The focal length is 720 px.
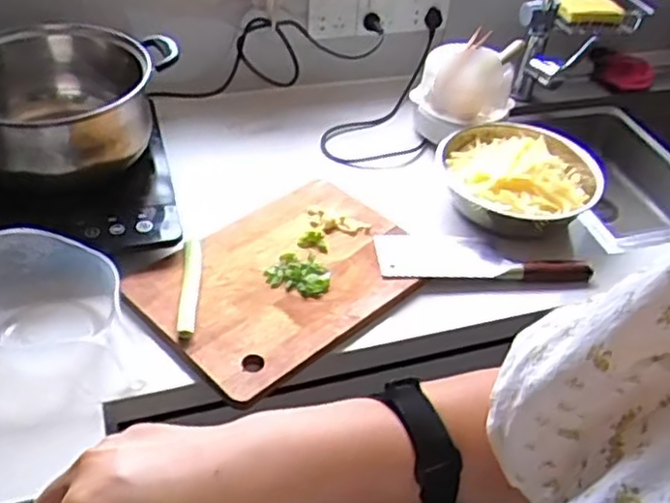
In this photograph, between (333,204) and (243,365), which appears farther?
(333,204)

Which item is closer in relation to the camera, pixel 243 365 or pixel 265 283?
pixel 243 365

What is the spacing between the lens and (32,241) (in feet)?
2.770

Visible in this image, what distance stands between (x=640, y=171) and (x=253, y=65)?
696 mm

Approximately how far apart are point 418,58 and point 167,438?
103.3cm

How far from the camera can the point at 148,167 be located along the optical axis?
102.0 centimetres

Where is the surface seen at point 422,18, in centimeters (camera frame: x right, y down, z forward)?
(14.8, -39.6, 122.5)

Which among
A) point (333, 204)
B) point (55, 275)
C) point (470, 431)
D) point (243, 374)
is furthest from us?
point (333, 204)

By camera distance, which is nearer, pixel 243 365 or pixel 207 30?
pixel 243 365

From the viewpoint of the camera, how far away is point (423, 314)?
0.896 meters

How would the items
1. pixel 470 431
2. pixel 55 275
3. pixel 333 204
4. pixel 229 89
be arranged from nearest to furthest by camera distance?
pixel 470 431 < pixel 55 275 < pixel 333 204 < pixel 229 89

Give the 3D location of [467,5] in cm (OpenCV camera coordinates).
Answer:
(22.8, -42.3, 123.8)

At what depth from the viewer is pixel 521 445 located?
1.134ft

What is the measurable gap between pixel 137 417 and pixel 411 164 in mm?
536

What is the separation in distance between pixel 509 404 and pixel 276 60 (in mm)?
945

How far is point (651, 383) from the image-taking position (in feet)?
0.920

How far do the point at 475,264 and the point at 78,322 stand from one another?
0.507 metres

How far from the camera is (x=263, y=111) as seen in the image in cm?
126.9

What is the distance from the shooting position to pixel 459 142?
3.555 feet

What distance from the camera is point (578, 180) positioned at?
1.042 m

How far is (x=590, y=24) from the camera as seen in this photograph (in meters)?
1.200

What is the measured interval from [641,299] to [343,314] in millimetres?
613

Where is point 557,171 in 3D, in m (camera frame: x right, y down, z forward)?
(0.314, -0.113, 1.017)
